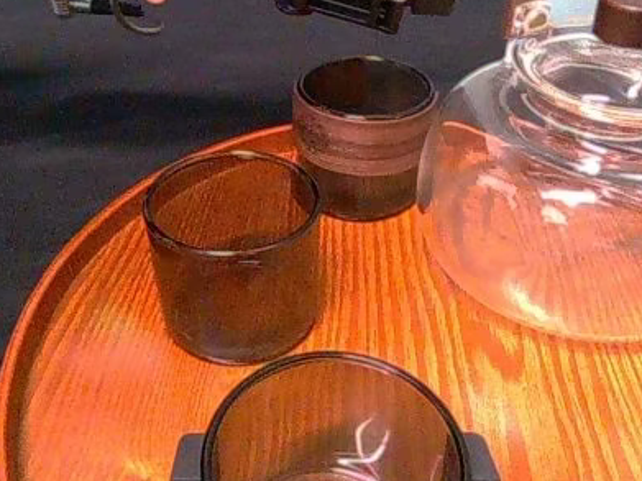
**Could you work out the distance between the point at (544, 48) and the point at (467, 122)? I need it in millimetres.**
Straight line: 40 mm.

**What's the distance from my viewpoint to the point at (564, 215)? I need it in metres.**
It's about 0.233 m away.

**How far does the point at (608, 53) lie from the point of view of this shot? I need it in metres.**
Somewhere near 0.241 m.

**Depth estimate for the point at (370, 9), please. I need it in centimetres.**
It's 27.2 cm away.

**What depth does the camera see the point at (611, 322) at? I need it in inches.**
It's about 9.6 in away.

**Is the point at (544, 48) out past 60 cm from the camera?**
Nope

